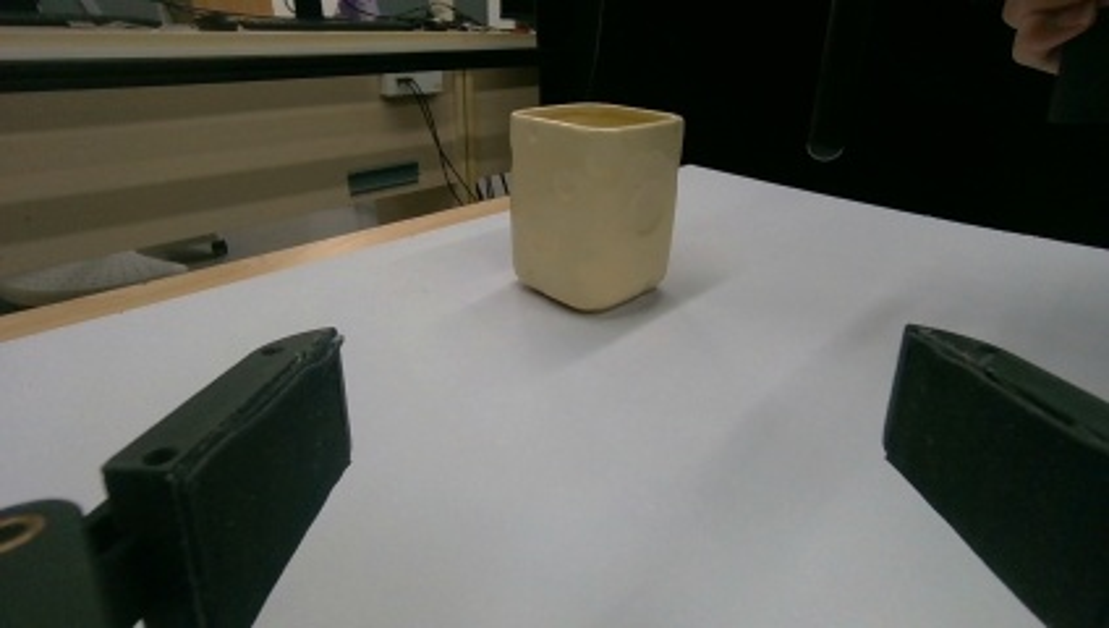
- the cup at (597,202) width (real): 9.8 cm
